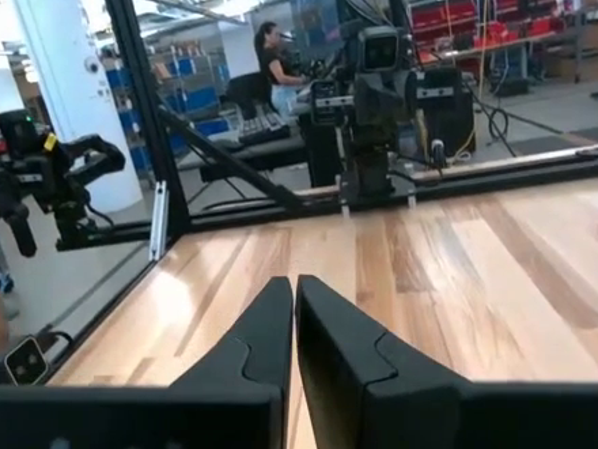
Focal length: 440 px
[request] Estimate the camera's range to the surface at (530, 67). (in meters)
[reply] approx. 4.451 meters
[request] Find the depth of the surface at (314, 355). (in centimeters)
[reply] approx. 8.4 centimeters
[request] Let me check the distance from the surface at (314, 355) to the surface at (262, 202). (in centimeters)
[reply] approx. 78.2 centimeters
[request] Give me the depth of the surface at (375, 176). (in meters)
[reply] approx. 0.749 meters
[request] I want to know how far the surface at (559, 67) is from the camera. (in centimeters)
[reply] approx. 443.0 centimeters
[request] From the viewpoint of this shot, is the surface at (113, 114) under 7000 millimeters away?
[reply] yes
